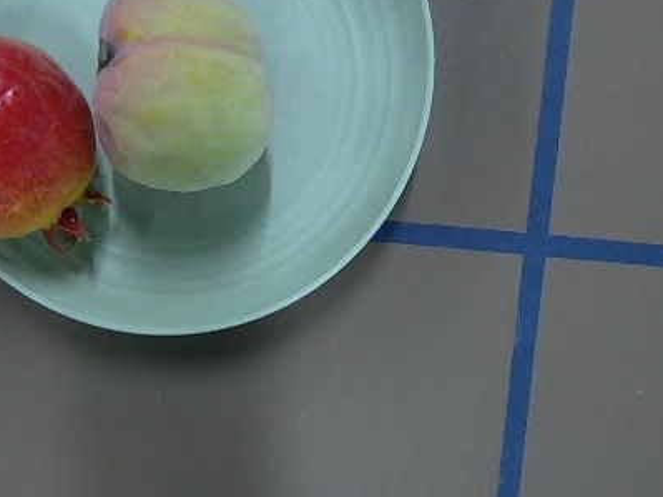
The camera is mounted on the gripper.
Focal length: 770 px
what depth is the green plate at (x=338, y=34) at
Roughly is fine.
14in

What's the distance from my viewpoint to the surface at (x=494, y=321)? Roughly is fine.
14in

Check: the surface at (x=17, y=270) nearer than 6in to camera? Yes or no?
No

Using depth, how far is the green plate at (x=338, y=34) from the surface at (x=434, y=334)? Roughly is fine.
6in

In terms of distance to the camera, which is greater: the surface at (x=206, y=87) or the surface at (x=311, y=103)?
The surface at (x=311, y=103)

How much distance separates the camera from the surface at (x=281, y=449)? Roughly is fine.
14in

